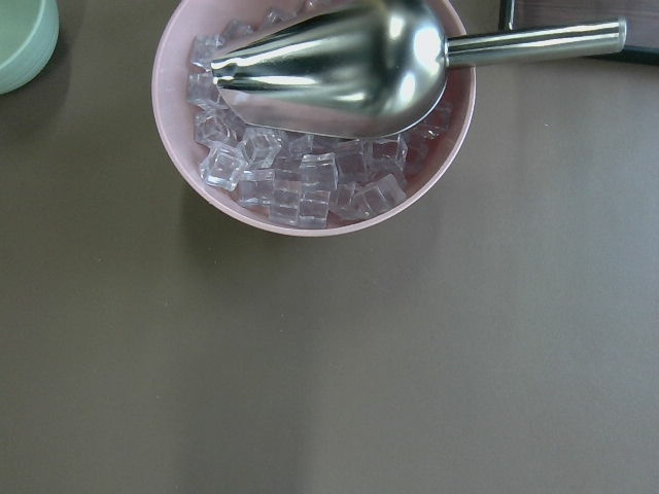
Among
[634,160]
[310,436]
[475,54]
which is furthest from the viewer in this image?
[634,160]

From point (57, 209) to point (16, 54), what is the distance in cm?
11.8

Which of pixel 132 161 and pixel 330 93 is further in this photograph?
pixel 132 161

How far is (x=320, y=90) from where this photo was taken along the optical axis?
0.289 metres

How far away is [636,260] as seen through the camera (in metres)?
0.365

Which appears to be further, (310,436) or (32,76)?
(32,76)

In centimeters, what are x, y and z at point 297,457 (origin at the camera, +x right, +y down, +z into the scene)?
(-2.5, 15.5, 34.8)

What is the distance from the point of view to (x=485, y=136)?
38.5 centimetres

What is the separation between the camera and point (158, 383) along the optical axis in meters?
0.359

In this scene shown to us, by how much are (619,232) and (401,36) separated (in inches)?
9.27

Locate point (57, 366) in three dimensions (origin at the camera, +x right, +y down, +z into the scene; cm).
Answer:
(-20.9, 9.3, 36.2)

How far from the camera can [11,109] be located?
0.399 m

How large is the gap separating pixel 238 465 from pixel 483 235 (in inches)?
9.96

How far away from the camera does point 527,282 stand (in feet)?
1.197

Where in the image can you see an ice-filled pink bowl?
(308, 223)

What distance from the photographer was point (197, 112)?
328 mm

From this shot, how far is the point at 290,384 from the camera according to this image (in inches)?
14.03

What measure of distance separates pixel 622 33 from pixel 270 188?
227 millimetres
